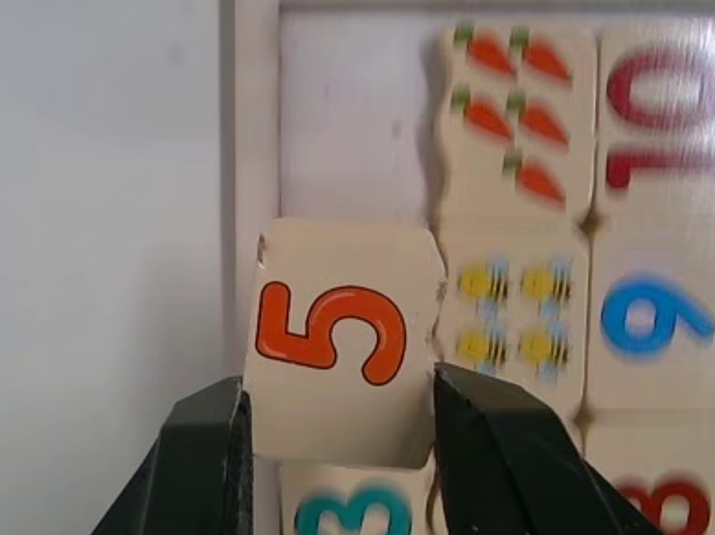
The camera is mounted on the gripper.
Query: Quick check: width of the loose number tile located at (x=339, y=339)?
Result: 2.5 centimeters wide.
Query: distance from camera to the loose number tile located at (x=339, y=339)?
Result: Depth: 9.7 centimeters.
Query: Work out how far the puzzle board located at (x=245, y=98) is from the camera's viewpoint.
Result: The camera is 13.2 centimeters from the puzzle board located at (x=245, y=98).
